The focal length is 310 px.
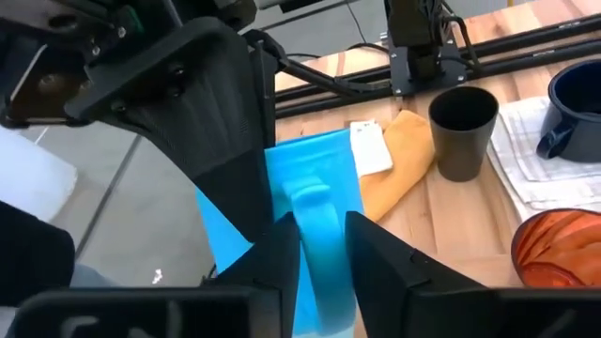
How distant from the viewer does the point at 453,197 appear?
1.460ft

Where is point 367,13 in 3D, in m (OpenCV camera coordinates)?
(0.555, -1.247, 2.390)

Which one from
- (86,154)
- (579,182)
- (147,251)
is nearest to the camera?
(579,182)

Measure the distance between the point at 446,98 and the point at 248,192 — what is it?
36.7cm

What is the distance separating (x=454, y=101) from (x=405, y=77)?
0.659 feet

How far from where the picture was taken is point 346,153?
0.119 meters

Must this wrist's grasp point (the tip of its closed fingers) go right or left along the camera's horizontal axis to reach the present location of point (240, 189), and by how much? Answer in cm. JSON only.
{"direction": "left", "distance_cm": 3.2}

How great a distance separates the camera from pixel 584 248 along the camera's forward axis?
0.901 ft

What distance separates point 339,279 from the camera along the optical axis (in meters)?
0.101

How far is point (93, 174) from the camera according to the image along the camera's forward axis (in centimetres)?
252.1

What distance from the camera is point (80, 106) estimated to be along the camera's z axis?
10.7cm

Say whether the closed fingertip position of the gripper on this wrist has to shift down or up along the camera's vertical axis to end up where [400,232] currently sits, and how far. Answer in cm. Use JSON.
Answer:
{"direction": "down", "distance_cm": 7.2}

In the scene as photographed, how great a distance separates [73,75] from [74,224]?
2.645 metres

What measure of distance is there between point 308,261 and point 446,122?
0.387m

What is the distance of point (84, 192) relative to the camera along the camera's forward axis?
2418mm

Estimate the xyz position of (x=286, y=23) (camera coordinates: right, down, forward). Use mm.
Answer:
(-98, -1367, 2790)

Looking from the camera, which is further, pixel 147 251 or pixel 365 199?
pixel 147 251

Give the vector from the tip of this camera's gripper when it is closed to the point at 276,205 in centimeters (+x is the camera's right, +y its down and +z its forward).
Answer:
(-1.9, -0.5, 1.1)

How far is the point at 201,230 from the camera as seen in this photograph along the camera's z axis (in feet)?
5.740

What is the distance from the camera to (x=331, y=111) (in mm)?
648

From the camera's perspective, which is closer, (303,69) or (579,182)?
(579,182)

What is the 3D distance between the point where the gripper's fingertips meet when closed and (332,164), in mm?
22

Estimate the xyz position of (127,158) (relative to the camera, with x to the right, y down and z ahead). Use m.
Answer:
(-1.394, -0.107, 2.473)

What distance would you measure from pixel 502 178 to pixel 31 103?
1.632ft

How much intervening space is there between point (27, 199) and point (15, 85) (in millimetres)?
2811

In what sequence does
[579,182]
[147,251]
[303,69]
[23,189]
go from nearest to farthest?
1. [579,182]
2. [303,69]
3. [147,251]
4. [23,189]
